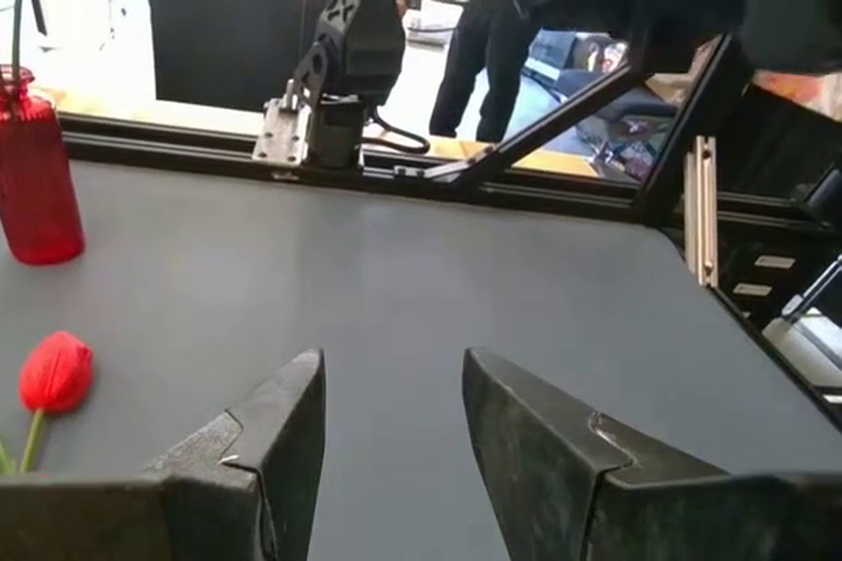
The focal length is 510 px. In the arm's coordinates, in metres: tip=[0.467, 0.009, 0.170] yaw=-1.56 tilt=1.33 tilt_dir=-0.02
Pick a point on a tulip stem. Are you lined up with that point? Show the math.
Tulip stem: at (39, 413)
Going straight down, the gripper lands: below the image
Offset right in the image ~ -0.155 m
Offset up in the image ~ 0.101 m
Image right, in the arm's axes = (cos(yaw), sin(yaw)) = (cos(-1.56), sin(-1.56)) = (0.011, -1.000)
Image up, in the arm's axes = (-sin(yaw), cos(yaw)) = (1.000, 0.011)
Move = offset right * image right + offset up * image up = -0.155 * (0.011, -1.000) + 0.101 * (1.000, 0.011) = (0.099, 0.156) m
New position = tip + move = (0.467, 0.009) + (0.099, 0.156) = (0.566, 0.165) m
Distance to move = sqrt(0.099**2 + 0.156**2) = 0.185 m
Lined up (within 0.02 m)? 0.185 >= 0.02, so no
